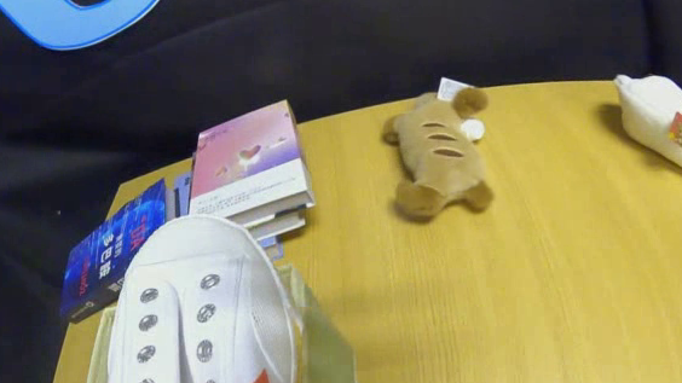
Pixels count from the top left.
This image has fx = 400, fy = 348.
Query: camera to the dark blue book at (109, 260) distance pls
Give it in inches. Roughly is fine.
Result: 21
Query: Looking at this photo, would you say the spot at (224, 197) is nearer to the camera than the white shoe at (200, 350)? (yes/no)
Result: No.
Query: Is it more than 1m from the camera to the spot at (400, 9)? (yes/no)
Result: No.
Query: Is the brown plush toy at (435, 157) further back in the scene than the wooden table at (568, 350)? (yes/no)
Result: Yes.
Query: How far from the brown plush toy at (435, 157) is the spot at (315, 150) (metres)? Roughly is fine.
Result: 0.26
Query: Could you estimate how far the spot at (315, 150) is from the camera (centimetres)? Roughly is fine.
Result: 69
